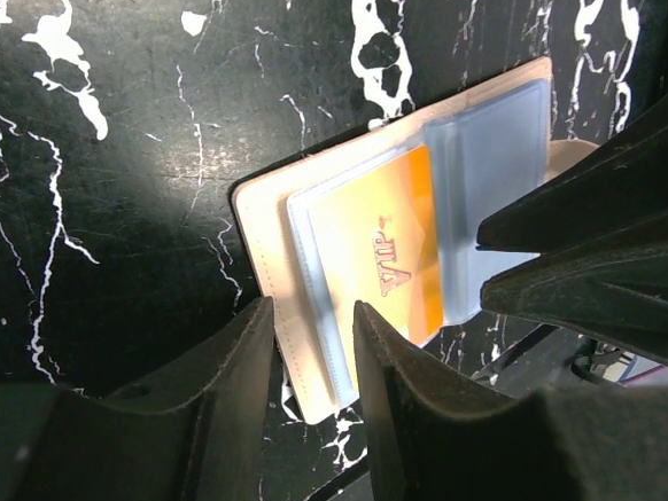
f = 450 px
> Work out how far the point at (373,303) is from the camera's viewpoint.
17.2 cm
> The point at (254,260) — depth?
14.0 cm
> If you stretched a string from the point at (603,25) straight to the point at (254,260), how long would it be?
20.8 cm
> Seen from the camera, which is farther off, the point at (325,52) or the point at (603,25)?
the point at (603,25)
